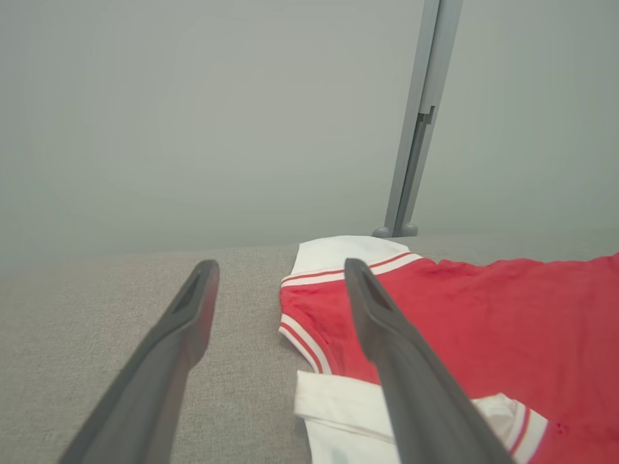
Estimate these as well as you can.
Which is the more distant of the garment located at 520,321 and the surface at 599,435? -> the garment located at 520,321
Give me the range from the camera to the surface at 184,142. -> approximately 57.1 cm
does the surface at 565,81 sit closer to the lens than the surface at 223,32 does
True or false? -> false
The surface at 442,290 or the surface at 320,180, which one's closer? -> the surface at 442,290
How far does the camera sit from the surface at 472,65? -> approximately 63.3 cm
